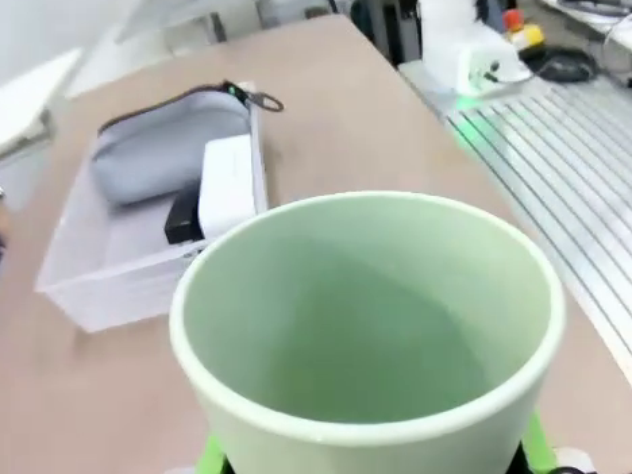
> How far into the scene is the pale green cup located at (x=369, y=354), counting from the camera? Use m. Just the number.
0.141
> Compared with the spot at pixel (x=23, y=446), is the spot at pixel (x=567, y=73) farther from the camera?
yes
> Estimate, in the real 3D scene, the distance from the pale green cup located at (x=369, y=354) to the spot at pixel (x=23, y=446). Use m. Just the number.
0.371
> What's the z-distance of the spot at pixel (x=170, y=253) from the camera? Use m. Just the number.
0.378
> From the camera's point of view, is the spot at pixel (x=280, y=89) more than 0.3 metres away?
yes
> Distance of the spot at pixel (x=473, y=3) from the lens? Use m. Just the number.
0.776
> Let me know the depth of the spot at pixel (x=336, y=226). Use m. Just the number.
0.125
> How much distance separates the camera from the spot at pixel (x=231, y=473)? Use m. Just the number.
0.110
